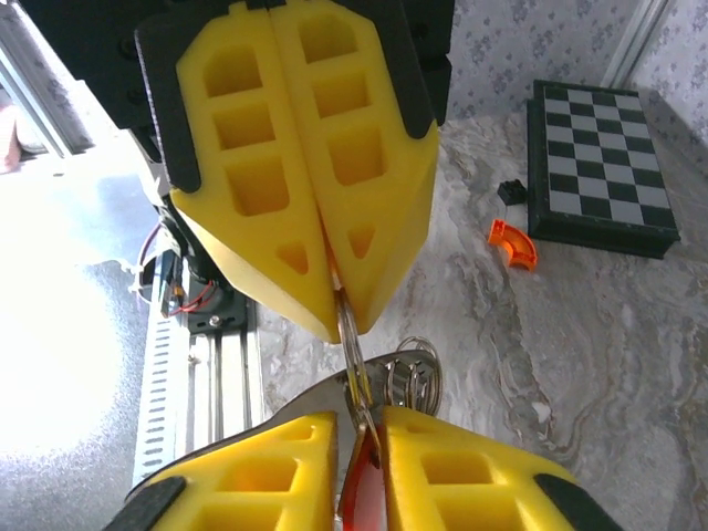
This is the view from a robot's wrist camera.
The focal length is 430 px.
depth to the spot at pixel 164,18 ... 3.4 inches
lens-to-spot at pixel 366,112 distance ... 3.2 inches
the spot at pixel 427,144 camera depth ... 3.2 inches
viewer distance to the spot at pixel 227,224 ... 3.0 inches
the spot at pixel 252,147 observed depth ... 3.1 inches
